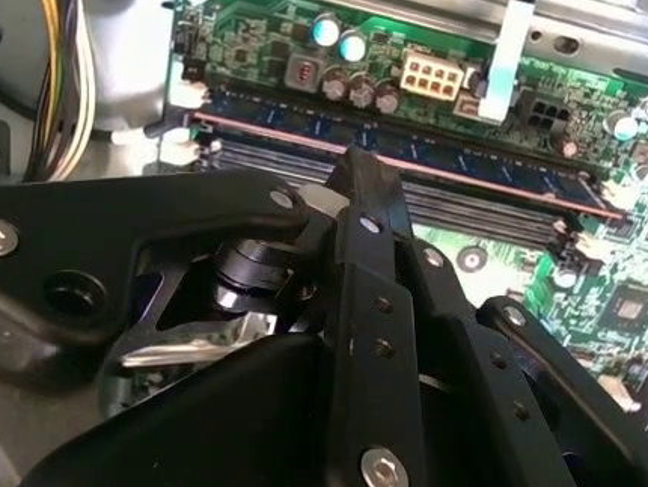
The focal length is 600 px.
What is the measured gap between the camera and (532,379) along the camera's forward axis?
0.343ft

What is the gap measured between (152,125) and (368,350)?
15.0cm

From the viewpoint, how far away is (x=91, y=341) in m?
0.067

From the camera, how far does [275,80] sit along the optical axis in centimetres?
19.8

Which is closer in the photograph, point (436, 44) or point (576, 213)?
point (436, 44)

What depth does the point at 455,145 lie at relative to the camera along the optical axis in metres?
0.197

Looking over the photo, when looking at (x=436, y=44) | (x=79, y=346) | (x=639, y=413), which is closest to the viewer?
(x=79, y=346)

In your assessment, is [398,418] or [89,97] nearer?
[398,418]

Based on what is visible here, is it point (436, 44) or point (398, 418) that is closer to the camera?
point (398, 418)

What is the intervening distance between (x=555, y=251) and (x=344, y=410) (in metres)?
0.173

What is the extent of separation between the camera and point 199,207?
0.321 ft

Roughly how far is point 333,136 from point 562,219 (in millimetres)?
94

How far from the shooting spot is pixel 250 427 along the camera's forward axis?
2.81 inches

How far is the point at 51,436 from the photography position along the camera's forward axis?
65 millimetres

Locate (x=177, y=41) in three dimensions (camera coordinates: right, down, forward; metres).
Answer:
(-0.048, -0.065, 0.190)

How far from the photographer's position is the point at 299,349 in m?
0.087

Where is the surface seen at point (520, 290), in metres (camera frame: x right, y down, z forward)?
(0.079, 0.019, 0.239)

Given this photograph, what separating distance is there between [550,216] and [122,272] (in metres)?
0.177

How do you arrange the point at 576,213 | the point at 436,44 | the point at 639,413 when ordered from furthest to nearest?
the point at 639,413
the point at 576,213
the point at 436,44

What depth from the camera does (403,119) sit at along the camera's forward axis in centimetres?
20.1

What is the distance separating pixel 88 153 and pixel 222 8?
7.9 cm

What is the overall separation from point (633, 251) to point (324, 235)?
16.3 centimetres

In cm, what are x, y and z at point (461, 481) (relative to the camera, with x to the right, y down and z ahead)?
(1.7, 3.0, 7.6)
